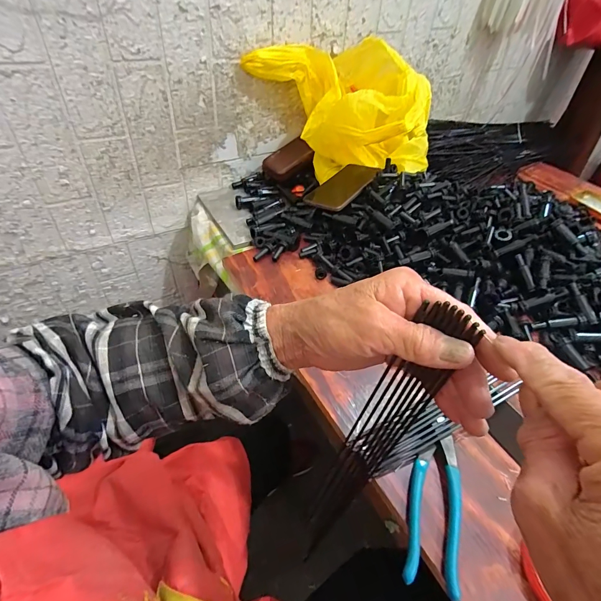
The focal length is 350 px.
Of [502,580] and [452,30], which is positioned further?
[452,30]

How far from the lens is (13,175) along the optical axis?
1.801 feet

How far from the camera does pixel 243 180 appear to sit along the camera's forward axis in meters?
0.746

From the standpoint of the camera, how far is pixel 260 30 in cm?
58.1

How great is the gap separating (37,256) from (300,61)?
1.940 ft

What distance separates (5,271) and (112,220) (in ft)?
0.681

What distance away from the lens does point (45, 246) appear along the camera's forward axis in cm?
63.9

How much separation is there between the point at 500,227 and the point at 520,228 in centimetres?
3.0

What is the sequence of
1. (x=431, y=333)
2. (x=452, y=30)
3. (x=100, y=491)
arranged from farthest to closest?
(x=452, y=30) > (x=100, y=491) > (x=431, y=333)

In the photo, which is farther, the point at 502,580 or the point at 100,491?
the point at 100,491

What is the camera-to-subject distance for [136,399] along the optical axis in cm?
25.9

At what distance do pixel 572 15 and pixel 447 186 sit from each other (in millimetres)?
742

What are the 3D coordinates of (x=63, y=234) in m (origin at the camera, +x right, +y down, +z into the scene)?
(-0.437, -0.122, 0.640)

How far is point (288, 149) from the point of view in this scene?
28.77 inches

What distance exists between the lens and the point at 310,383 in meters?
0.413

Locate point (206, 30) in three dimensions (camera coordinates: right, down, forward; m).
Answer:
(-0.148, -0.425, 0.548)

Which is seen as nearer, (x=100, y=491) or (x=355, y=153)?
(x=100, y=491)

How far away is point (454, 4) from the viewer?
0.741 metres

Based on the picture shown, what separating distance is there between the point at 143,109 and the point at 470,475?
0.699 m

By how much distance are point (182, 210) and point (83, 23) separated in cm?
32.2

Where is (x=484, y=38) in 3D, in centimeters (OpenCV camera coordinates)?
(44.6, -63.4, 84.0)

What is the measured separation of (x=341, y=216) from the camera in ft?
1.941

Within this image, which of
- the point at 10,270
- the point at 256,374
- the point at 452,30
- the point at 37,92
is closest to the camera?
the point at 256,374
